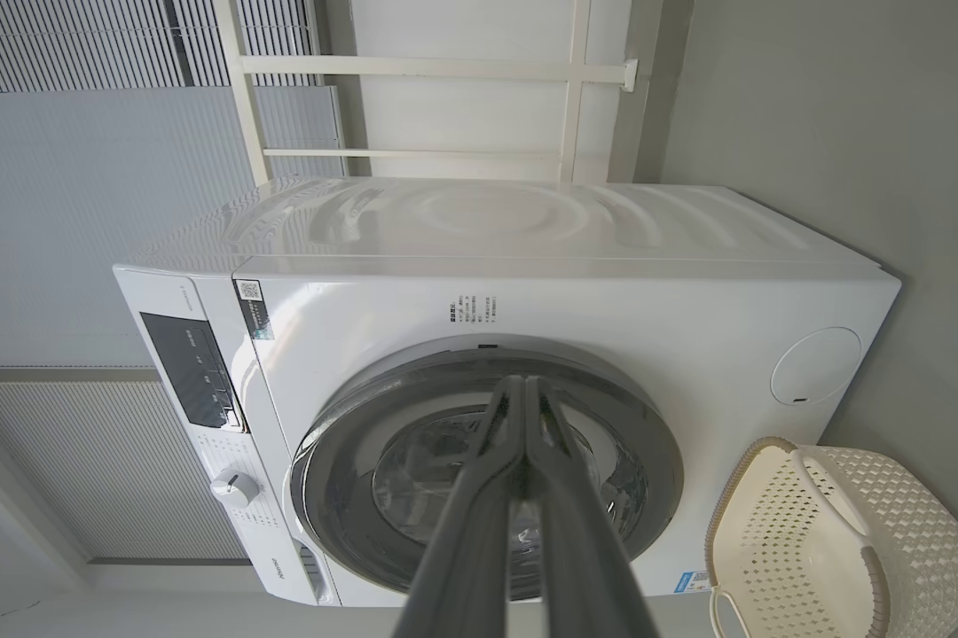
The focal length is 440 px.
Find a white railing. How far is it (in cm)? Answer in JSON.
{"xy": [572, 72], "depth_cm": 100.5}
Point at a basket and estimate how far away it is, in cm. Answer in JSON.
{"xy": [841, 555], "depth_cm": 54.7}
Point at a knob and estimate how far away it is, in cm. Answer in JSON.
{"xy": [233, 486], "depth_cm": 51.2}
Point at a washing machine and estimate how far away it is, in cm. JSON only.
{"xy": [344, 304], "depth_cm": 40.7}
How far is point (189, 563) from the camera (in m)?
1.776
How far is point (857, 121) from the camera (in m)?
0.509
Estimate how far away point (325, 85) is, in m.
1.012
